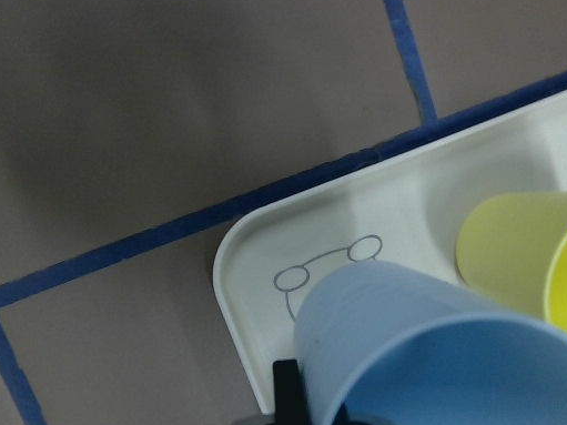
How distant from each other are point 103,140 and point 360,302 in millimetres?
137

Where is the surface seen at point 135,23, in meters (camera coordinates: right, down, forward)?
(-0.067, -0.085, 0.229)

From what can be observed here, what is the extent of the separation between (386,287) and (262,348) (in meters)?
0.09

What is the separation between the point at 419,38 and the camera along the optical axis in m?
0.26

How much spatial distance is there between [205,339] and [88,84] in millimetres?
132

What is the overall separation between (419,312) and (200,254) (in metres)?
0.12

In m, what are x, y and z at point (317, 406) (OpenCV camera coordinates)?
(0.009, 0.049, 0.131)

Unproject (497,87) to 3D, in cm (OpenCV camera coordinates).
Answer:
(11.0, -6.5, 26.9)

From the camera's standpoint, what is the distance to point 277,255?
25.2 centimetres

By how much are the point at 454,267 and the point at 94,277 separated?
0.594ft

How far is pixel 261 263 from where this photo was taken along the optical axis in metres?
0.25

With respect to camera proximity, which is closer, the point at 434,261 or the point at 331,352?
the point at 331,352

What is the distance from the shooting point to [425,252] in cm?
26.9

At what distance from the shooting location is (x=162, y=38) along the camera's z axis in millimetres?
232

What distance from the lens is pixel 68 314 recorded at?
9.43 inches

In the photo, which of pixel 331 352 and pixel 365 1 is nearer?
pixel 331 352

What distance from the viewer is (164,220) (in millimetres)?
243

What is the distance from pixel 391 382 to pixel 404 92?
0.458 feet

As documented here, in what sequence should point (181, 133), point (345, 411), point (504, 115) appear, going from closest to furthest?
point (345, 411), point (181, 133), point (504, 115)

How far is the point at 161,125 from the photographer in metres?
0.24

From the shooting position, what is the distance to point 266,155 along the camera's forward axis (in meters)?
0.25

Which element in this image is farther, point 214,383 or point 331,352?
point 214,383

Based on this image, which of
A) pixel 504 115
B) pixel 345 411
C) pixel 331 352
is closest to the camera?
pixel 345 411
